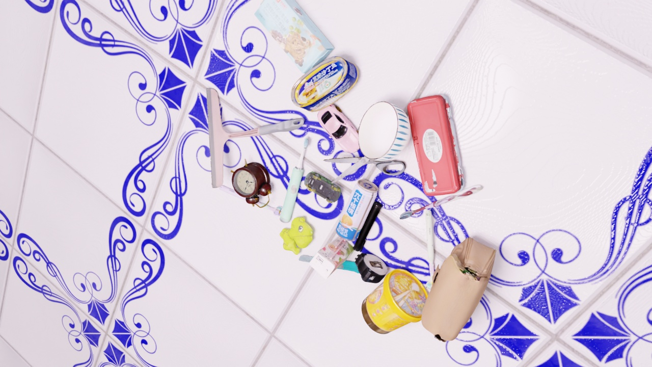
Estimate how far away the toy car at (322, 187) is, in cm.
106.9
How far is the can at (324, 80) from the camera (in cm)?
98.1
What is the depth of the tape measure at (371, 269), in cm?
105.4
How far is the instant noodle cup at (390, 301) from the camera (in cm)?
103.4
